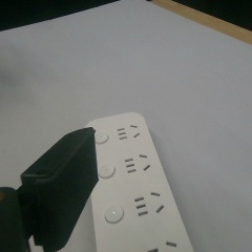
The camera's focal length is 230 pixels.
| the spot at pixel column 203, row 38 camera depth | 18 inches |
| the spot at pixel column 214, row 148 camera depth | 10 inches |
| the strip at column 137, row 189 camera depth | 8 inches |
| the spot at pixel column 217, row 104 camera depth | 12 inches |
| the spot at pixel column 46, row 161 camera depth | 3 inches |
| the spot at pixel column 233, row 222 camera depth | 8 inches |
